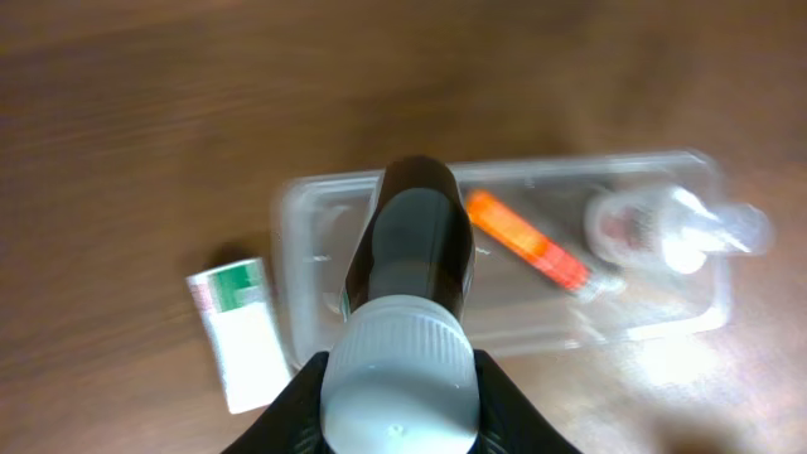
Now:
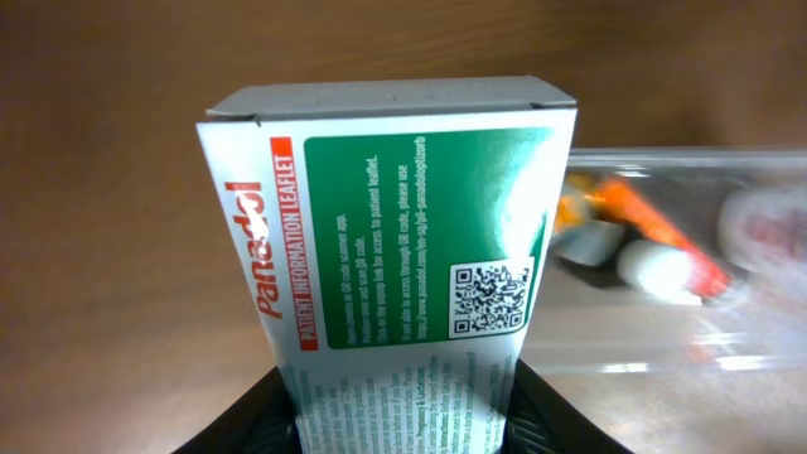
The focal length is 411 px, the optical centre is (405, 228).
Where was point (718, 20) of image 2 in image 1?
[561, 52]
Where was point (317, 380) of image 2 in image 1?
moved
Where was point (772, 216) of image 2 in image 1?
[614, 213]
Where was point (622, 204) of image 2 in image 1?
[489, 213]
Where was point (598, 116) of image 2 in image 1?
[467, 138]
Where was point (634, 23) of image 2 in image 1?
[490, 57]
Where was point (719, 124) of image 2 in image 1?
[574, 138]
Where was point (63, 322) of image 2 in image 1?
out of view
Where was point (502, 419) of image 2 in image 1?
moved
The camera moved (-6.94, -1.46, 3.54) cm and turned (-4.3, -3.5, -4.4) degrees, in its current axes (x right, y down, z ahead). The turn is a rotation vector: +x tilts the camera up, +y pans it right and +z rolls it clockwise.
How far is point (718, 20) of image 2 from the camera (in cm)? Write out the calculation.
Match in image 1: (561, 52)
Lens distortion: small
With the camera's turn undone = (561, 52) rotated by (4.3, 3.5, 4.4) degrees = (612, 23)
Shift in x = 612 - 718 = -106 px
Pixels from centre = 612 - 405 = 207 px
Depth = (focal length * move right - pixels from centre * move ahead) / shift = (411 * (-6.94) - 207 * 3.54) / (-106) = (-2852.34 - 732.78) / (-106) = -3585.12 / (-106) = 33.8 cm
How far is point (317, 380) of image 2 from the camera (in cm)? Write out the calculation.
Match in image 1: it moved, so can't triangulate
Depth by eye ~ 7.4 cm
